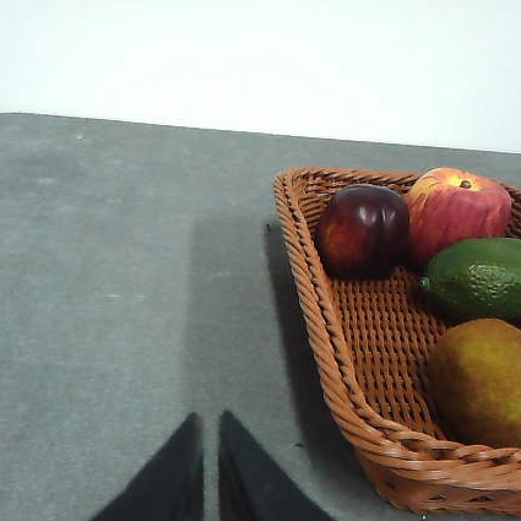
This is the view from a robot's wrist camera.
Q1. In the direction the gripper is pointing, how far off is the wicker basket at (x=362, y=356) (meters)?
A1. Approx. 0.184 meters.

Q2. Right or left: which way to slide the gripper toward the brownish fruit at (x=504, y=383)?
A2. Right, no doubt.

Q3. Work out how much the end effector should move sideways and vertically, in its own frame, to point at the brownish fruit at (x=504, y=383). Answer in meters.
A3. It's 0.129 meters to the right and 0.052 meters down in the gripper's frame.

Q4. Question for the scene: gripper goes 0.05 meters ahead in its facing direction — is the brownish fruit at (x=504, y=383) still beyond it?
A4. Yes.

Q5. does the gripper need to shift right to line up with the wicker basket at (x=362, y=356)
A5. Yes.

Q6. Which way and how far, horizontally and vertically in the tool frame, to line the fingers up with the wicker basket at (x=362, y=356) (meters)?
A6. The sideways and vertical offset from the gripper's axis to the wicker basket at (x=362, y=356) is 0.086 meters to the right and 0.075 meters down.

